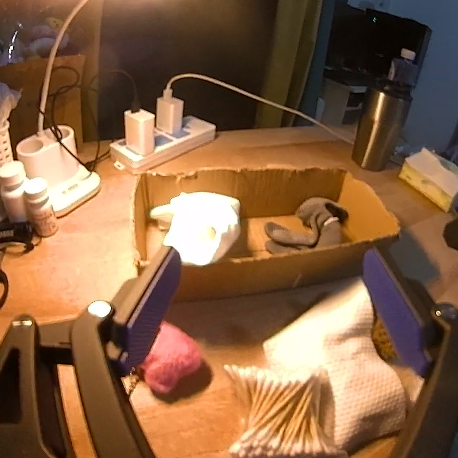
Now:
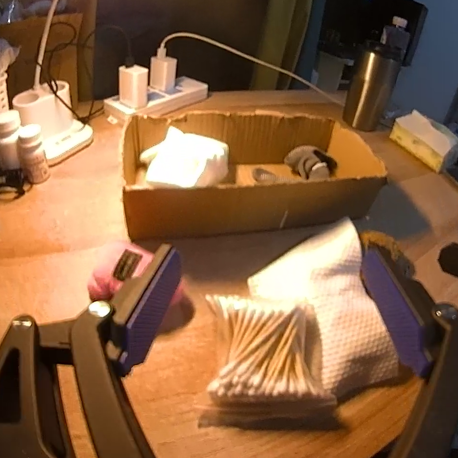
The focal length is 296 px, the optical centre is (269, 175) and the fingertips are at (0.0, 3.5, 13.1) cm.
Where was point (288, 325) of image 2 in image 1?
[304, 393]
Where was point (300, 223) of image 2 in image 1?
[313, 281]
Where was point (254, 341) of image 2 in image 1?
[272, 409]
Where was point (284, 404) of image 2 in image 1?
out of view
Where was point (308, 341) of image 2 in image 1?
[322, 404]
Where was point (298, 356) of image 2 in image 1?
[313, 419]
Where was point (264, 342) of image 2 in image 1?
[281, 410]
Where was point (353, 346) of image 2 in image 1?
[364, 407]
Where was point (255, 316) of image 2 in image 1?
[273, 387]
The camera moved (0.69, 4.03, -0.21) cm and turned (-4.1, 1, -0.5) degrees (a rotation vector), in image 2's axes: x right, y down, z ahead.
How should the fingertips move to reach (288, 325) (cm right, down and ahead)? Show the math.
Match in image 1: (304, 393)
Lens distortion: too large to triangulate
Depth ≈ 17.5 cm
Right of the camera ≈ 1.2 cm
Down from the camera ≈ 9.8 cm
From the fingertips = (right, down, depth) − fingertips = (1.2, 9.8, 17.5) − (0.0, 3.5, 13.1) = (1.2, 6.3, 4.4) cm
Between the fingers? no
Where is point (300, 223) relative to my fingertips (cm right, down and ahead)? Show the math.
Match in image 1: (313, 281)
Lens distortion: too large to triangulate
Depth ≈ 29.8 cm
Right of the camera = (x − centre x) × depth / focal length = (300 − 269) × 29.8 / 296 = 3.1 cm
Down from the camera = (y − centre y) × depth / focal length = (223 − 175) × 29.8 / 296 = 4.8 cm
From the fingertips = (right, down, depth) − fingertips = (3.1, 4.8, 29.8) − (0.0, 3.5, 13.1) = (3.1, 1.3, 16.7) cm
Between the fingers? no
